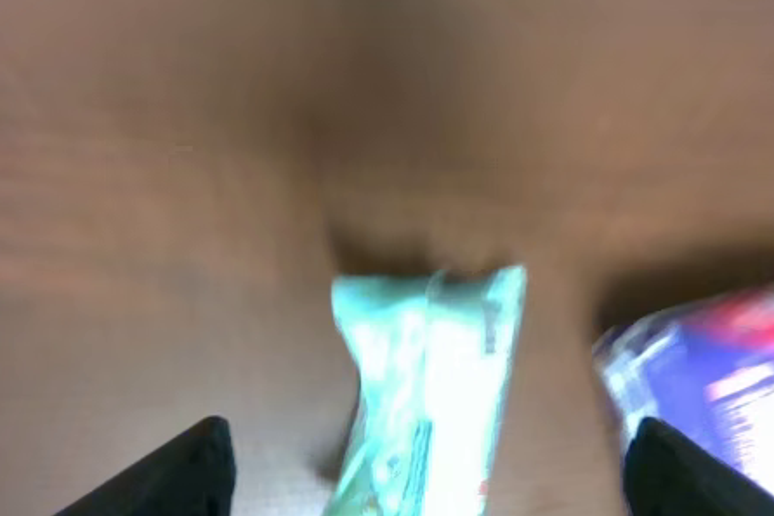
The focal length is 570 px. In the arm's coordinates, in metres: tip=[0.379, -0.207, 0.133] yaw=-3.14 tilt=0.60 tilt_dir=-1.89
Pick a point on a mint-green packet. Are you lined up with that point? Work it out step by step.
Mint-green packet: at (427, 327)
Going straight down, the gripper lands at: (360, 372)
Error right in the picture ≈ 0.021 m
Error up in the picture ≈ 0.017 m
Picture right, in the arm's axes = (cos(yaw), sin(yaw)) = (cos(-3.14), sin(-3.14)) = (-1.000, -0.002)
Picture up, in the arm's axes = (-sin(yaw), cos(yaw)) = (0.002, -1.000)
Move = error right · picture right + error up · picture up = 0.021 · (-1.000, -0.002) + 0.017 · (0.002, -1.000) = (-0.021, -0.017) m
Target = tip + move = (0.379, -0.207) + (-0.021, -0.017) = (0.358, -0.224) m
Length of the move = √((-0.021)² + (-0.017)²) = 0.027 m
Lined up (within 0.02 m)? 0.027 ≥ 0.02, so no
